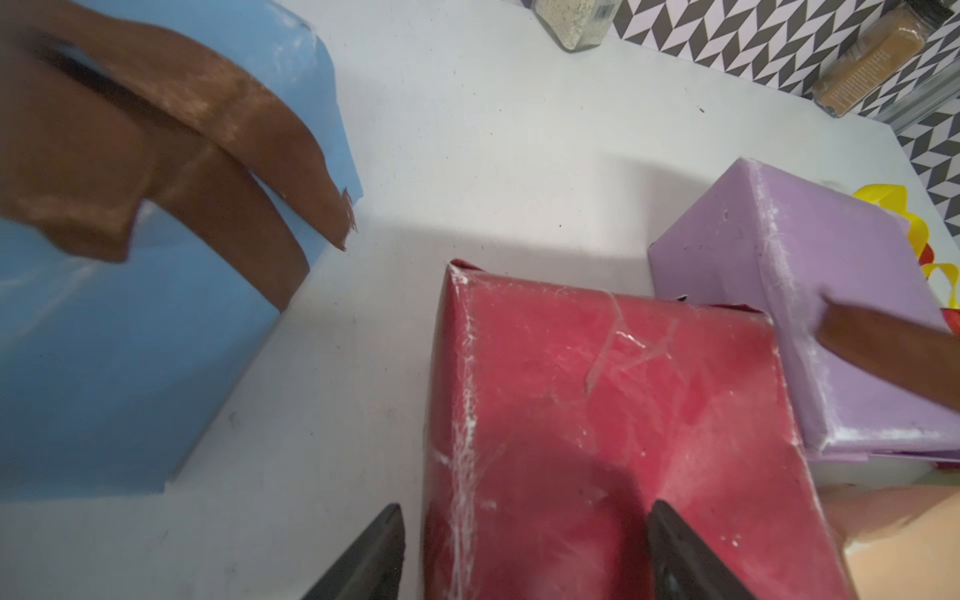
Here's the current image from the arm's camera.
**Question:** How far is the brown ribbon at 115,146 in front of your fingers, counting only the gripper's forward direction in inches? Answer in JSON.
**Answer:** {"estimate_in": 0.5}

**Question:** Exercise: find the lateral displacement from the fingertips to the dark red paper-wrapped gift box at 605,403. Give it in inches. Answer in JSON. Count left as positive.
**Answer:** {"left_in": -1.2}

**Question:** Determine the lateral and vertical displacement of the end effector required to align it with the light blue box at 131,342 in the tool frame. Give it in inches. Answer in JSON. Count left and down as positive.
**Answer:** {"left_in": 3.4, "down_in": -1.8}

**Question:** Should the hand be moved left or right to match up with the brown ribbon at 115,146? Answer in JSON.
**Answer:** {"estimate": "left"}

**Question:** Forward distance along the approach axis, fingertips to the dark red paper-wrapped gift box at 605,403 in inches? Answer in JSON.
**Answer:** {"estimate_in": 0.5}

